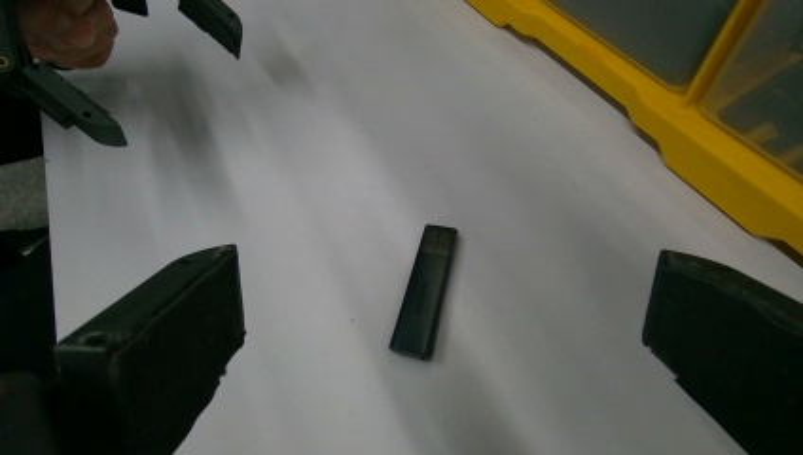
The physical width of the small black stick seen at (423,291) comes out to 1.6 centimetres.
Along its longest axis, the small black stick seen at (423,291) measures 6.2 centimetres.
